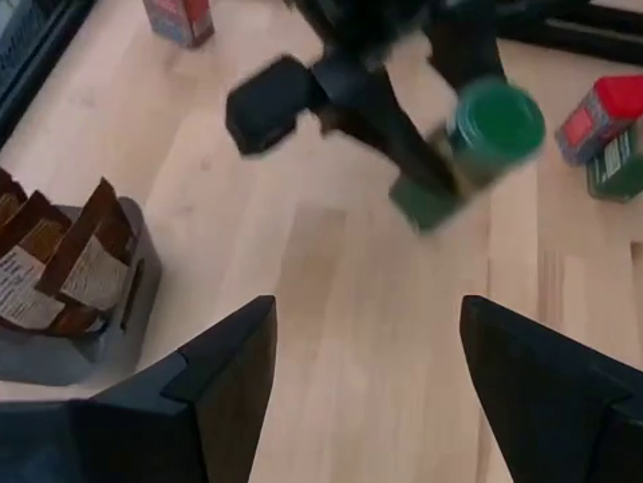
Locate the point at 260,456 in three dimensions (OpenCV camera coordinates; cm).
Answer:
(-4.6, 16.3, 32.8)

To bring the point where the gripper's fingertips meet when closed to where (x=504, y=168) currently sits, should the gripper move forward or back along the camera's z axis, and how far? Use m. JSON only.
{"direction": "forward", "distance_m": 0.090}

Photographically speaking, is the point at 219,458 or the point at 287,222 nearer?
the point at 219,458

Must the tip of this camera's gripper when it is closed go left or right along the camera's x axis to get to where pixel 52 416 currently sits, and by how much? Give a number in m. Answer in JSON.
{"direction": "left", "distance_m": 0.033}

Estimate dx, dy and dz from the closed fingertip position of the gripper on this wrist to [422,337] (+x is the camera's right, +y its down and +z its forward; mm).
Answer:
(76, 63, 263)

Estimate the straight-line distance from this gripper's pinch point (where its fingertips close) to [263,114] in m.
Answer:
0.12

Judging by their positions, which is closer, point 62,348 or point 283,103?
point 283,103

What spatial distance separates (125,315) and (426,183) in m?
0.23

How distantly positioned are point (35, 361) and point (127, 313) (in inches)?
4.05

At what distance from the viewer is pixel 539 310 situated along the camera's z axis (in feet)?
1.27

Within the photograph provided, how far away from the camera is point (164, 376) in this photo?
6.5cm

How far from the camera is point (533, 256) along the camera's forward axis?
41.0 cm

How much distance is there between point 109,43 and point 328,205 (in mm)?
322

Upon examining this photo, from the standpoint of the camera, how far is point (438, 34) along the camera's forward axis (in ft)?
0.78

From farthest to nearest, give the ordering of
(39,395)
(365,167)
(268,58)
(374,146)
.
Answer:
1. (268,58)
2. (365,167)
3. (39,395)
4. (374,146)

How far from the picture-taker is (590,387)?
62mm

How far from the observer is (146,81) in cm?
47.5

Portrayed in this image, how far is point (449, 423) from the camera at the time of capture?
34.4cm

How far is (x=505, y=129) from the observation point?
0.20 metres

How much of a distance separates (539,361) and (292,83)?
159 mm

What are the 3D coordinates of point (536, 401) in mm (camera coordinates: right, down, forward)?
(37, 28, 74)

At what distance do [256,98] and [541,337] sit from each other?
15.3cm

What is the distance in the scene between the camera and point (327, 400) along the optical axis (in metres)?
0.35

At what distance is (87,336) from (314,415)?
0.19 meters

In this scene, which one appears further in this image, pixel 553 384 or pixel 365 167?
pixel 365 167

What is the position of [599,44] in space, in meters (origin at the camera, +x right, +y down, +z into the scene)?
(0.339, -0.239, 0.520)

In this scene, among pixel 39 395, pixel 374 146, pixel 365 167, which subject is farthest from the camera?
pixel 365 167
